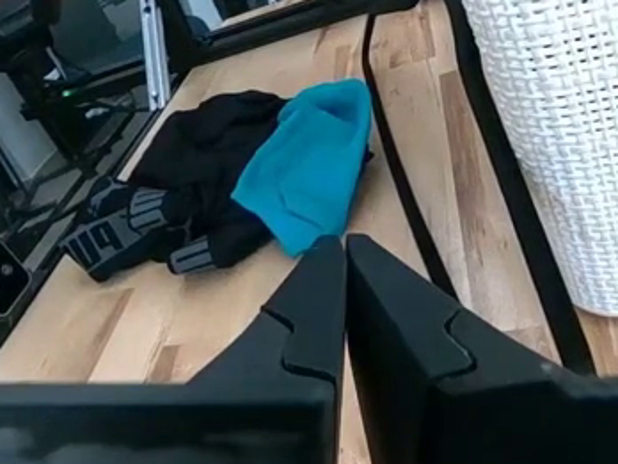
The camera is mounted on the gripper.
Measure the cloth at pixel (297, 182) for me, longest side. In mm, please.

120

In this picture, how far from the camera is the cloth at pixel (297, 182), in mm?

379

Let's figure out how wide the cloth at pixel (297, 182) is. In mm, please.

65

